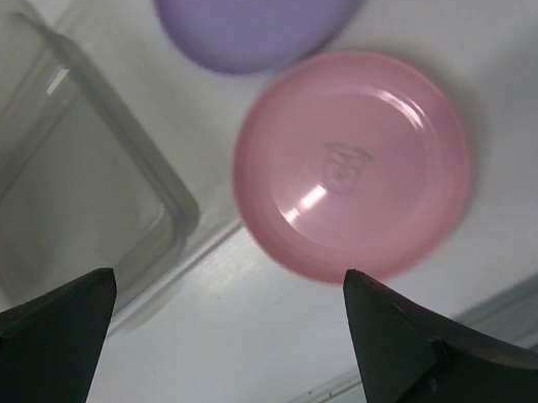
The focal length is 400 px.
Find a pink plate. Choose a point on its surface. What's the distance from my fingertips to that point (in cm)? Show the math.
Where the fingertips would meet: pixel (227, 279), depth ≈ 14.9 cm
Pink plate: pixel (351, 154), depth ≈ 35.6 cm
Ahead = object depth - fingertip depth = 35.6 - 14.9 = 20.7 cm
Right of the fingertips ≈ 10.2 cm
Down from the fingertips ≈ -8.4 cm
Distance = √(ahead² + right² + down²) = √(20.7² + 10.2² + (-8.4)²) = 24.6 cm
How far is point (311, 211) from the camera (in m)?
0.381
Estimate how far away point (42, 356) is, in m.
0.097
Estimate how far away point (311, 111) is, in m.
0.362
